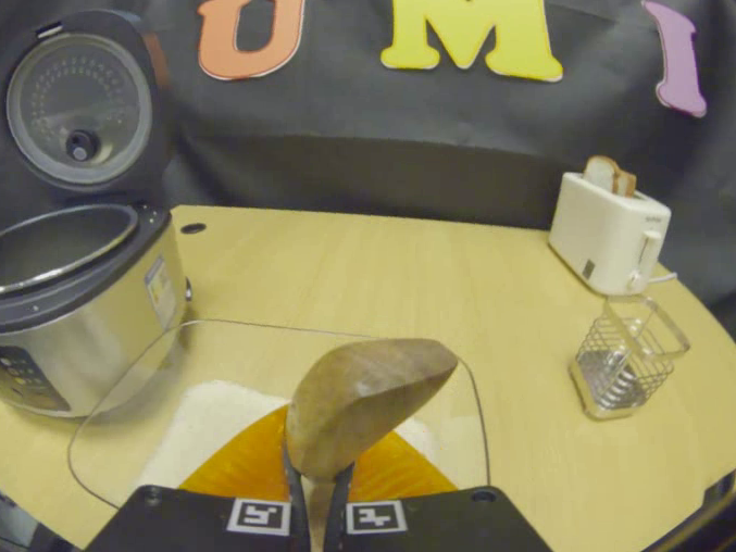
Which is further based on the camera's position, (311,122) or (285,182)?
(285,182)

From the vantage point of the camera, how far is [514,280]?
1.755 feet

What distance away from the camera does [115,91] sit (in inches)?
9.79

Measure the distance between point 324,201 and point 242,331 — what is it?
0.489 metres

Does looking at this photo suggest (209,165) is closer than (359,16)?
No

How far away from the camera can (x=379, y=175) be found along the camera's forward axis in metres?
0.719

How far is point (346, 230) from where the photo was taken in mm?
690

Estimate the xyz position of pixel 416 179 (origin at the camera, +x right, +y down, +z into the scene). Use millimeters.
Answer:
(104, -222, 705)

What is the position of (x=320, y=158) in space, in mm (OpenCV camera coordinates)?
(-96, -289, 727)

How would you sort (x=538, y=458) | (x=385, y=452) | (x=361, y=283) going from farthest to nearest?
(x=361, y=283), (x=538, y=458), (x=385, y=452)

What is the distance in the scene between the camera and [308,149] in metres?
0.720

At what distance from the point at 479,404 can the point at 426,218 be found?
1.726 ft

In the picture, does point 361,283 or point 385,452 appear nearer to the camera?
point 385,452

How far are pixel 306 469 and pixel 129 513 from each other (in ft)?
0.189

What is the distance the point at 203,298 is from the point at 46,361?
0.273m

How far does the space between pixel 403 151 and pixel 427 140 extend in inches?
2.18

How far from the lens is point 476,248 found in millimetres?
642

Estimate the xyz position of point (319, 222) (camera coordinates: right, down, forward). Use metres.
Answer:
(-0.099, -0.128, 0.727)

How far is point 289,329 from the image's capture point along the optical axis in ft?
1.276

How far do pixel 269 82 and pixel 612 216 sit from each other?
71.9 centimetres

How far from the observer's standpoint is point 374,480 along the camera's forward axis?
9.2 centimetres

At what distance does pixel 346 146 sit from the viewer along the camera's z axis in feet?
2.292

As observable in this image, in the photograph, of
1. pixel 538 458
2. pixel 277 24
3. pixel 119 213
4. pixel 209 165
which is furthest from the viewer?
pixel 209 165
